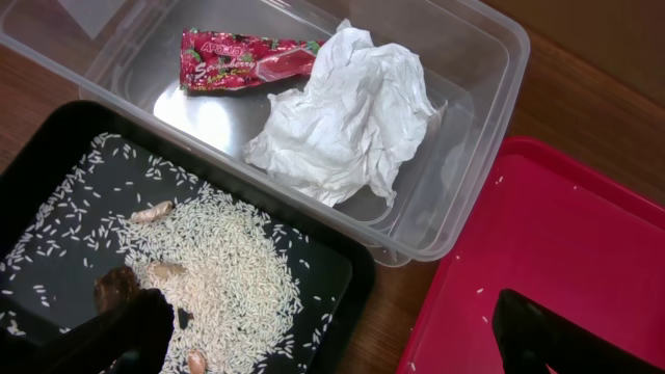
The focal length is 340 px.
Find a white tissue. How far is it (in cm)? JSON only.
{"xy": [336, 141], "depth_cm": 26.6}
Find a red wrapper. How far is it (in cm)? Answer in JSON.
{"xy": [230, 61], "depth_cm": 30.2}
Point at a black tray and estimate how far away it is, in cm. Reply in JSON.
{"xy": [338, 276], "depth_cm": 28.7}
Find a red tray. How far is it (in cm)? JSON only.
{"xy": [562, 240], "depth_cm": 32.0}
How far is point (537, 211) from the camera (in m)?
0.323
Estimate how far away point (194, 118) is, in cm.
29.8
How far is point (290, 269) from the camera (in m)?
0.282
